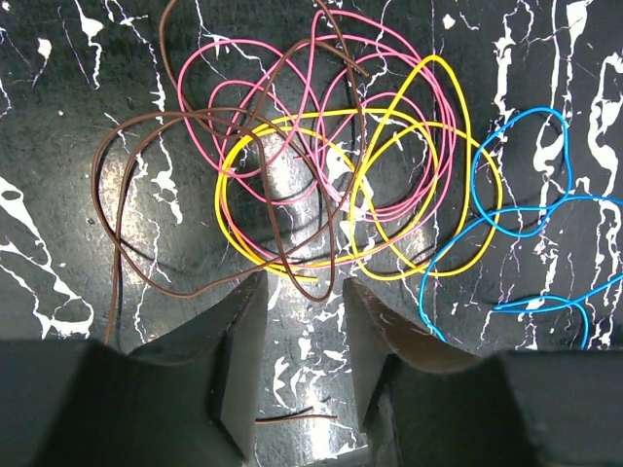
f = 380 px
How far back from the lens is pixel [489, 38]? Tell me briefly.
Approximately 0.201 m.
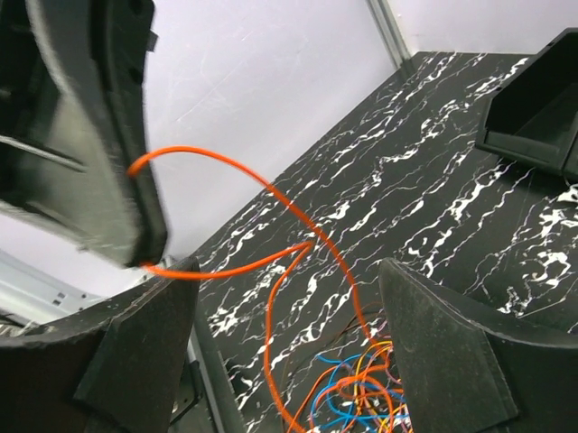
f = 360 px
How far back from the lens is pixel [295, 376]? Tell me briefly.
Approximately 0.437 m.
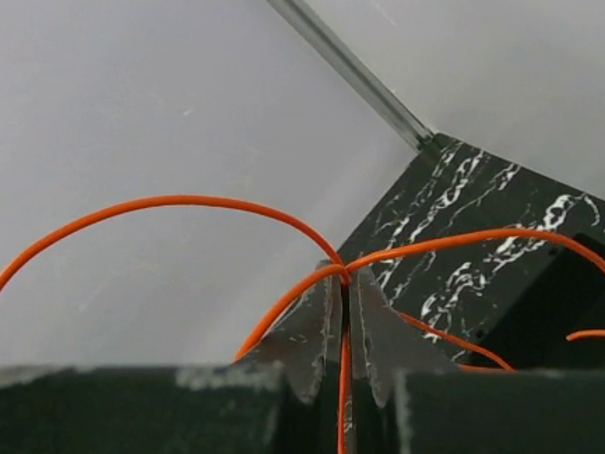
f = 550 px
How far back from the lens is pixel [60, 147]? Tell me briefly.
Approximately 0.694 m.
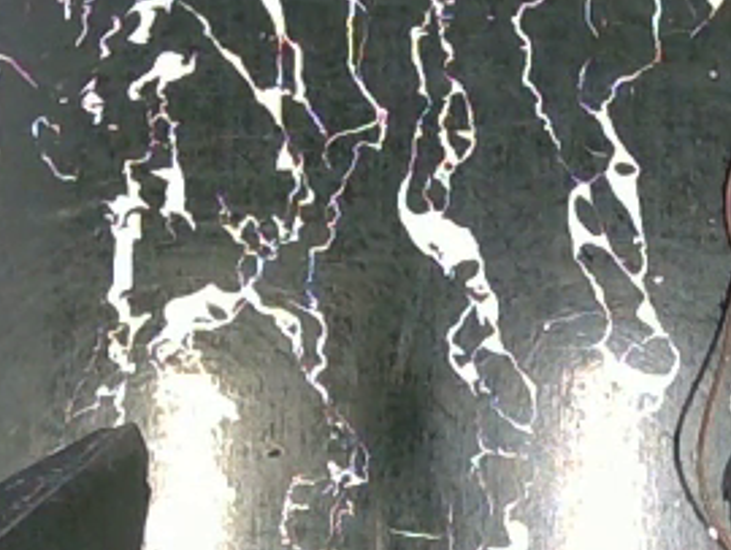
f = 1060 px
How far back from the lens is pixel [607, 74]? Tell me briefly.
Approximately 0.344 m.
